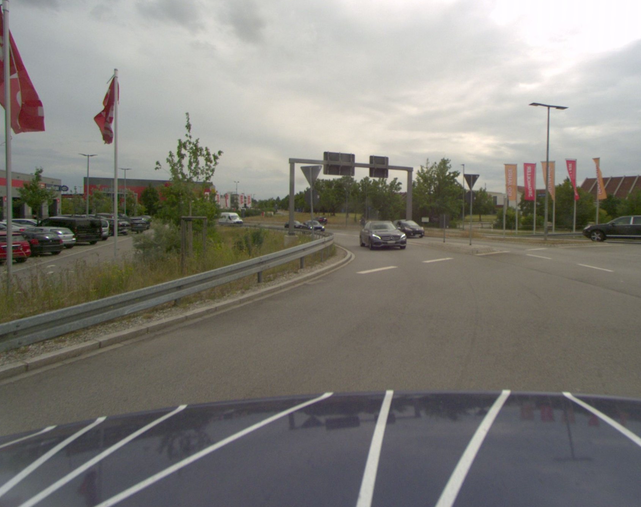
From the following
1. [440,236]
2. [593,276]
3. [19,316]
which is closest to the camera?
[19,316]

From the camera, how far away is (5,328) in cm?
637

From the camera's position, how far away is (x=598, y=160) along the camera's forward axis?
27.4 m

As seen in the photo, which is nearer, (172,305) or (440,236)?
(172,305)

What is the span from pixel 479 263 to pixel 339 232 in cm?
3274

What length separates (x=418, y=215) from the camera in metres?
49.9

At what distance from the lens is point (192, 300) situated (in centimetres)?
622

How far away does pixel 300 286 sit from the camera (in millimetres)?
8092

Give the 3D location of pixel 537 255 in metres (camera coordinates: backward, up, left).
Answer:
(-12.84, -0.14, -8.94)

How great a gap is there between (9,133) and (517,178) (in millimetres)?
38476

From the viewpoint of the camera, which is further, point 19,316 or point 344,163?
point 344,163

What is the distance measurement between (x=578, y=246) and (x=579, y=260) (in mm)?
6750

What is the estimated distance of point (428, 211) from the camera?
49520mm

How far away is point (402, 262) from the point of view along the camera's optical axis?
459 inches

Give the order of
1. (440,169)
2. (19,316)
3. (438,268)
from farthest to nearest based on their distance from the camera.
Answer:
(440,169) → (438,268) → (19,316)

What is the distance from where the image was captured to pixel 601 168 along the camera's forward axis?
26.8 meters

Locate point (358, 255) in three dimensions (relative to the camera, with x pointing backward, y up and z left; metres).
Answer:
(-15.51, -0.06, -1.82)

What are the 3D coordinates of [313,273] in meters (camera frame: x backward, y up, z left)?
(-9.76, -0.54, 0.09)

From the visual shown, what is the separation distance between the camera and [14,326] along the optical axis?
6392 mm

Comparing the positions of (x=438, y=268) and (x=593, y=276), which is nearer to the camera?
(x=593, y=276)

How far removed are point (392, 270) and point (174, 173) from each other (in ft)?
22.6

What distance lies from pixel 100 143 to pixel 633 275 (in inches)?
781

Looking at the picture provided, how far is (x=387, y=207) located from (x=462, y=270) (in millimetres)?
52607
